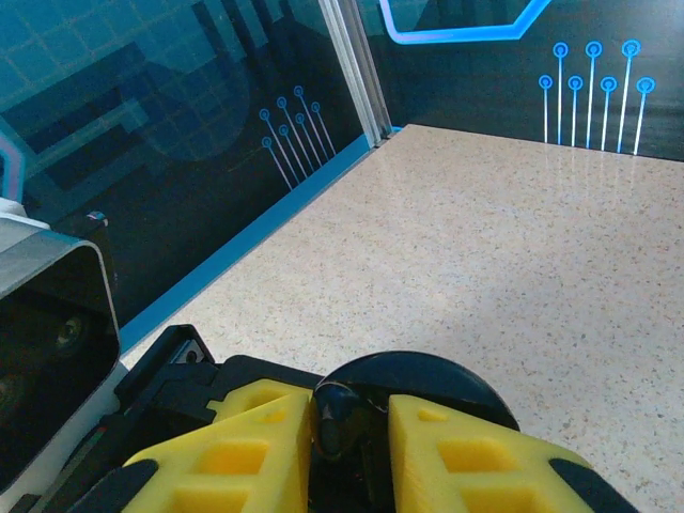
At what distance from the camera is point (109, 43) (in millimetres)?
505

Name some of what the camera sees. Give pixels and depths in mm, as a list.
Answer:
- small glossy black earbud [344, 412]: 88 mm

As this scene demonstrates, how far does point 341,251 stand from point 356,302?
9.8 centimetres

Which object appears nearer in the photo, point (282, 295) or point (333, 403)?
point (333, 403)

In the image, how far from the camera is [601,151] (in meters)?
0.527

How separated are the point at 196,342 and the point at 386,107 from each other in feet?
2.310

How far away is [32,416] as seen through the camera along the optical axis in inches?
3.36

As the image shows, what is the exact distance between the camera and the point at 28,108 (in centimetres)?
47.5

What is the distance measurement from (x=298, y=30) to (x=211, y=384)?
2.183ft

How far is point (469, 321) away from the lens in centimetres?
41.3

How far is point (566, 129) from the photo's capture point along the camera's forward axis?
54.6 cm

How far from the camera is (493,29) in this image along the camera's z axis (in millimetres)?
533

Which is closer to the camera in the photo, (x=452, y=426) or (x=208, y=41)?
(x=452, y=426)

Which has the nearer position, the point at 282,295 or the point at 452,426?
the point at 452,426

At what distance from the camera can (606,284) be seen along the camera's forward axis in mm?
389

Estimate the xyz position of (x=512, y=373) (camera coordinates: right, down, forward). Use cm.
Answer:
(14.6, 9.7, 36.0)

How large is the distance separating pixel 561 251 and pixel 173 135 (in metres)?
0.520

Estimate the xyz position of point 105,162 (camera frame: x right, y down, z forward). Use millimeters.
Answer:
(-312, -128, 543)
